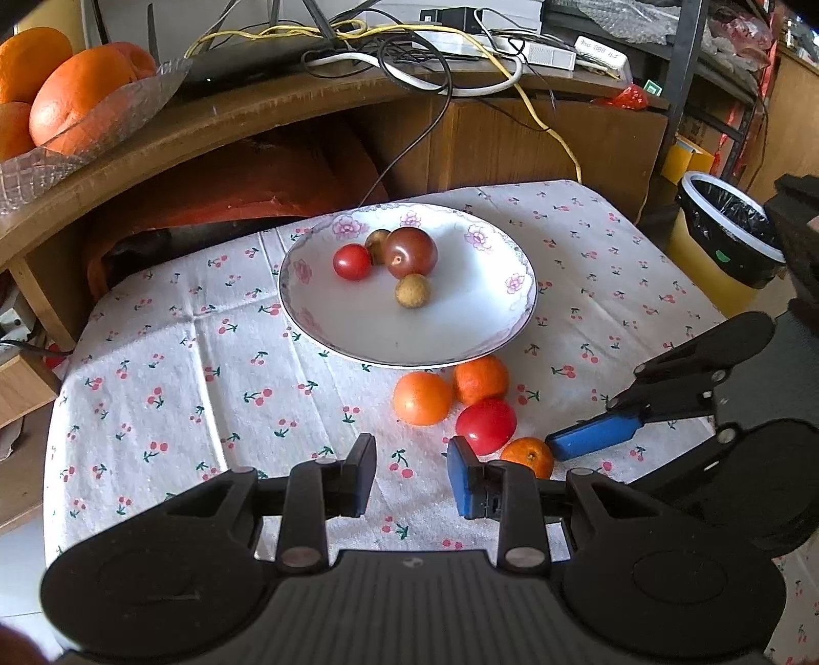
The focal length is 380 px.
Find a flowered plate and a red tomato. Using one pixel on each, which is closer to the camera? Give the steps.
Flowered plate: pixel (485, 285), depth ≈ 29.2 cm
Red tomato: pixel (487, 423), depth ≈ 20.2 cm
Compare the depths: 20.2 < 29.2
Closer: red tomato
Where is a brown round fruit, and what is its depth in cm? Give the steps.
Position in the image: (410, 252)
Edge pixels: (383, 255), (437, 248)
Apparent span = √((437 - 383)² + (255 - 248)²) = 54 px
Actual span ≈ 4.0 cm
Distance from the camera = focal length × actual span / apparent span = 380 × 4.0 / 54 = 28.1 cm
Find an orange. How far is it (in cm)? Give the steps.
Position in the image: (422, 396)
Edge pixels: (392, 398), (452, 398)
Apparent span = 452 - 392 = 60 px
Actual span ≈ 3.4 cm
Distance from the camera = focal length × actual span / apparent span = 380 × 3.4 / 60 = 21.5 cm
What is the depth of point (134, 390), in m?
0.22
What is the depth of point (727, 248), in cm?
44.1
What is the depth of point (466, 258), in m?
0.31
